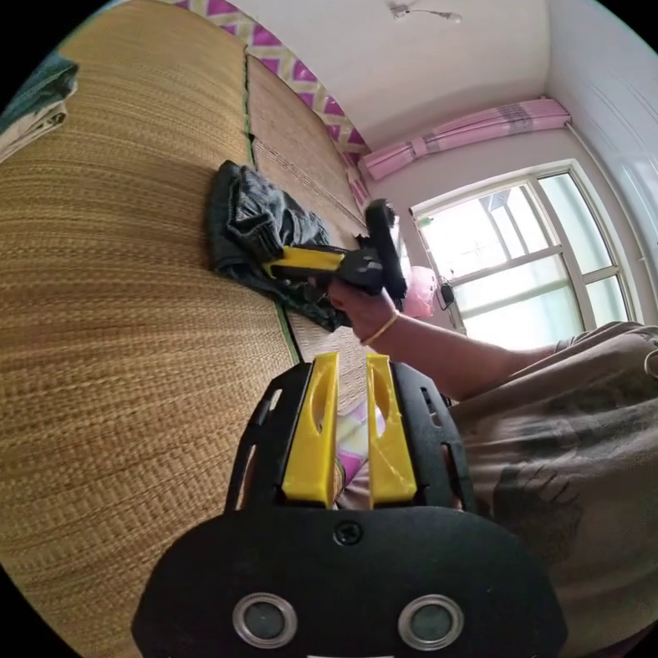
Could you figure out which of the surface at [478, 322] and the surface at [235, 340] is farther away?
the surface at [478, 322]
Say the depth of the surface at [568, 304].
1.61 m
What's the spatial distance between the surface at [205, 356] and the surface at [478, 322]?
2.47 m
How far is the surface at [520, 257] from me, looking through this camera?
1.84 m
